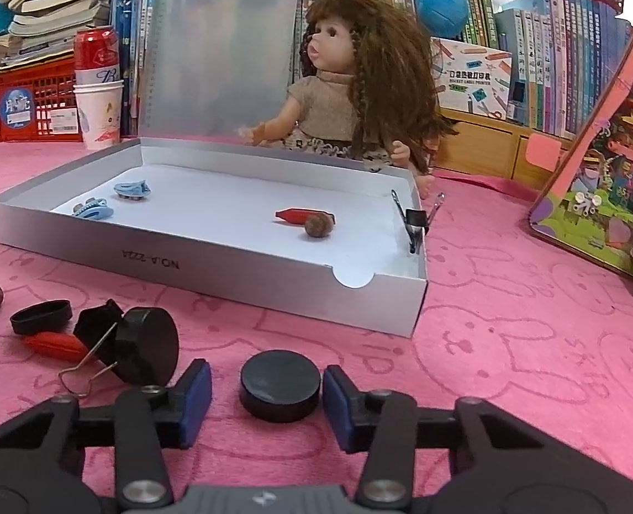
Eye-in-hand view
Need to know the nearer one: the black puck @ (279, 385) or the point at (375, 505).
point at (375, 505)
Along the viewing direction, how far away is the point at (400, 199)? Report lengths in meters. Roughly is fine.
0.37
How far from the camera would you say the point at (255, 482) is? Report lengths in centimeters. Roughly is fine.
13
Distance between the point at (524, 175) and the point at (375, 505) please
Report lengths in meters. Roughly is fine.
0.56
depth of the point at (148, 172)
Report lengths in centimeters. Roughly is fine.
41
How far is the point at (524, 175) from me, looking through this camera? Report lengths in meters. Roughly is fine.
0.52
